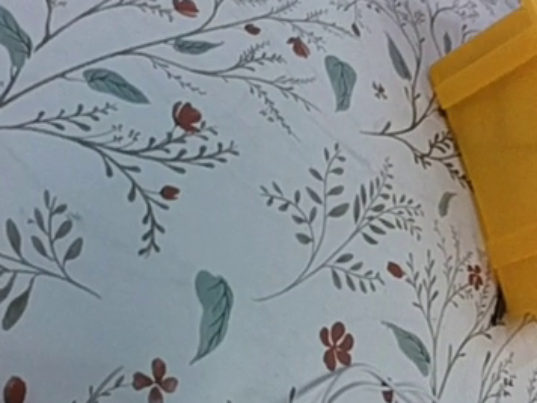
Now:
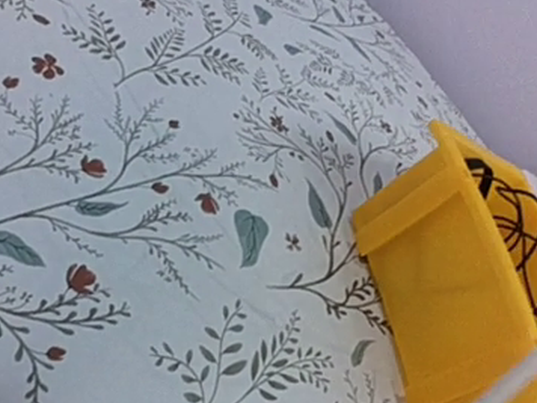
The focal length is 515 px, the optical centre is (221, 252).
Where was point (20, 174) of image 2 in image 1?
[112, 12]
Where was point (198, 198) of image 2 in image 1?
[289, 41]
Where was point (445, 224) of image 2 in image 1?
[529, 81]
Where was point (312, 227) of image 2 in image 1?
[395, 77]
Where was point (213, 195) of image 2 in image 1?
[303, 39]
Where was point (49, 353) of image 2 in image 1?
[162, 193]
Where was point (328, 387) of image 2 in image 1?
[420, 235]
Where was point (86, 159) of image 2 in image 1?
out of view
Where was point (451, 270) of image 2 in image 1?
[535, 127]
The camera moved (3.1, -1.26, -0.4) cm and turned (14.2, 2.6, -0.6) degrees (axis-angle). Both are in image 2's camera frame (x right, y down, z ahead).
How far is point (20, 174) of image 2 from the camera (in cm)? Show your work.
Same point in image 1: (112, 12)
Lens distortion: too large to triangulate
Depth ≈ 18.6 cm
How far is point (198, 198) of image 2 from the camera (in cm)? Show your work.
Same point in image 1: (289, 41)
Lens distortion: too large to triangulate
Depth ≈ 23.3 cm
